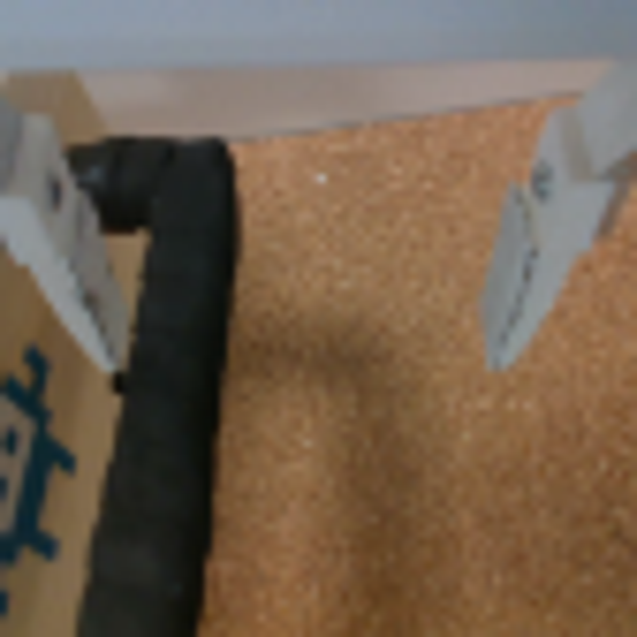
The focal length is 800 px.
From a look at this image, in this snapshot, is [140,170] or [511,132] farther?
[511,132]

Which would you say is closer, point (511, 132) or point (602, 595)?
point (602, 595)

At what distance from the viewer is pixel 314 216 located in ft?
1.494

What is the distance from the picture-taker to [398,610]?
337 mm

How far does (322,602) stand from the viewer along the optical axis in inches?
13.52

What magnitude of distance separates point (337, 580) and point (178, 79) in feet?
1.004

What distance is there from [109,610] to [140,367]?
6.6 cm

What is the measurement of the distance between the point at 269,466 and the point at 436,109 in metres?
0.239

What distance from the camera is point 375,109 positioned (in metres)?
0.486

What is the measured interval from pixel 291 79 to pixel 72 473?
0.274 meters

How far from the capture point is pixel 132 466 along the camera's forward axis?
215 millimetres

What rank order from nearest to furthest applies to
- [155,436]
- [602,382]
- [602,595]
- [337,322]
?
[155,436] → [602,595] → [602,382] → [337,322]

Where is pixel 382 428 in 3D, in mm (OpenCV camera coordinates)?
(27, 52, 382)

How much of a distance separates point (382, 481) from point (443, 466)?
0.029 meters

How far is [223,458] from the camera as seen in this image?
1.270 feet

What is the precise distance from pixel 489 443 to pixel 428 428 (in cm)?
2.9

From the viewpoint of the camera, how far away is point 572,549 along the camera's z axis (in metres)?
0.338

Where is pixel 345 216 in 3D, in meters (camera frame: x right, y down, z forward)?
(0.011, -0.059, 0.452)

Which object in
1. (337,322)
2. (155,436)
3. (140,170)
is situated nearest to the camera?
(155,436)

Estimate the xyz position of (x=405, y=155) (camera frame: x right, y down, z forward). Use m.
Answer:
(0.046, -0.096, 0.466)

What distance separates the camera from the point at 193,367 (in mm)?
229

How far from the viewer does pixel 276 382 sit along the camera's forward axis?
0.404 m

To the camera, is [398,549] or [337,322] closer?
[398,549]
